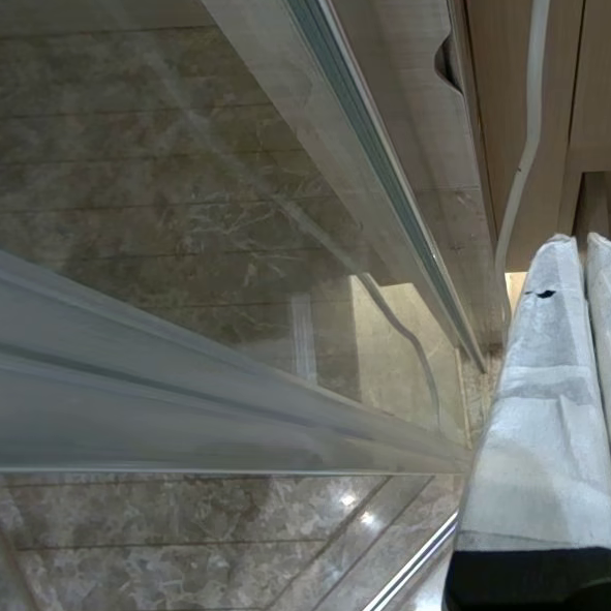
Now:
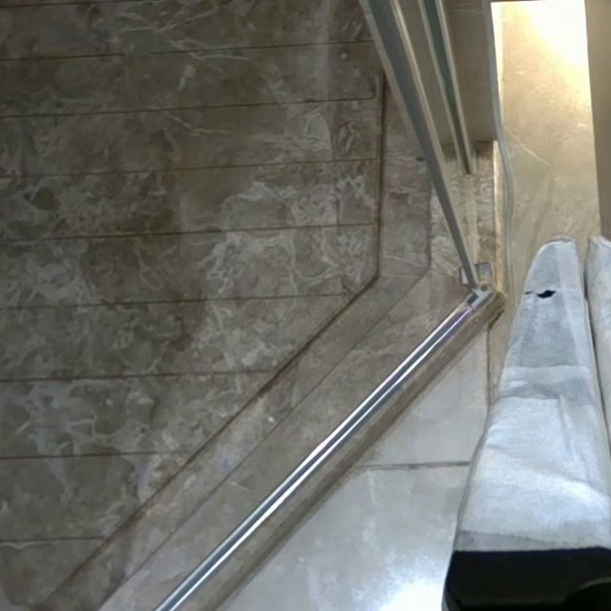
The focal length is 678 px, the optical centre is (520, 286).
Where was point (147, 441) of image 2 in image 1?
[226, 599]
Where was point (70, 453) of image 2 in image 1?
[164, 608]
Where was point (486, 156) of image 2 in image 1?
[501, 356]
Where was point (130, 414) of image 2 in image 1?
[211, 575]
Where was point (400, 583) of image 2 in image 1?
out of view
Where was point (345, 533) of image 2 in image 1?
out of view
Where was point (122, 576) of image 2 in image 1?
out of view
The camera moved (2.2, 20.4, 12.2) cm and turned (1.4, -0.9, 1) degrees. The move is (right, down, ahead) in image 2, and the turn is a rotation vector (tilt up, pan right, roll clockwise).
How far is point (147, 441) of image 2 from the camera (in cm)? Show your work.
Same point in image 1: (226, 599)
Lens distortion: small
Without the rotation = (226, 599) rotated by (-1.4, 0.9, -1) degrees = (241, 622)
Shift in y = 622 - 441 = 181 px
Pixels from centre = 622 - 286 = 336 px
Depth = (focal length · move down - pixels from centre · move ahead) / shift = (678 · 20.4 - 336 · 12.2) / 181 = (13831.2 - 4099.2) / 181 = 9732 / 181 = 53.8 cm
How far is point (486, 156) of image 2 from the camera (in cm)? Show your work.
Same point in image 1: (501, 356)
Lens distortion: small
Without the rotation = (501, 356) rotated by (-1.4, 0.9, -1) degrees = (513, 373)
Shift in y = 373 - 156 = 217 px
Pixels from centre = 373 - 286 = 87 px
Depth = (focal length · move down - pixels from centre · move ahead) / shift = (678 · 20.4 - 87 · 12.2) / 217 = (13831.2 - 1061.4) / 217 = 12769.8 / 217 = 58.8 cm
